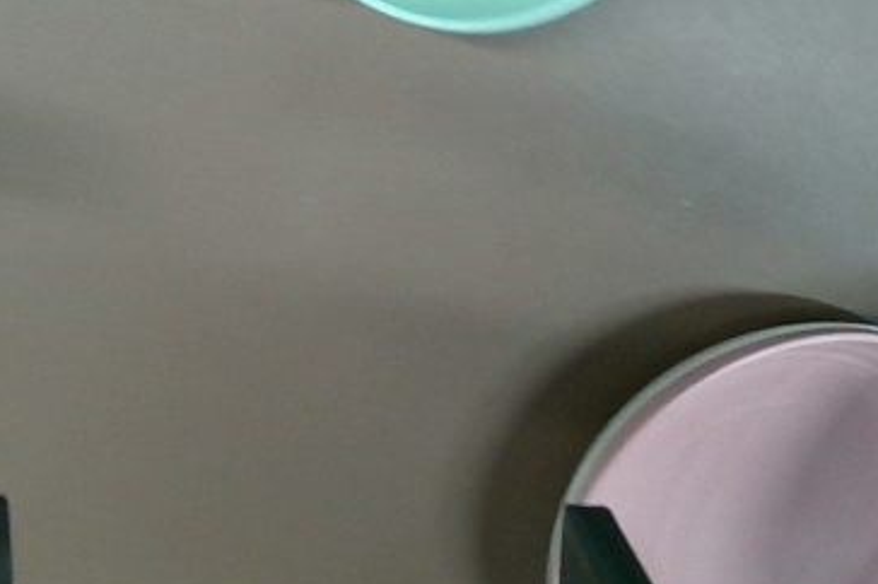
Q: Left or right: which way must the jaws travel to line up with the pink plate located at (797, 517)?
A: right
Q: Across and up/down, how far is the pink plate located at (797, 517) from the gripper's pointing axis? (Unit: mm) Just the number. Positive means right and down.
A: [196, 87]
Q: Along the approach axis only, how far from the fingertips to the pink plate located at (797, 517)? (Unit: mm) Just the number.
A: 212
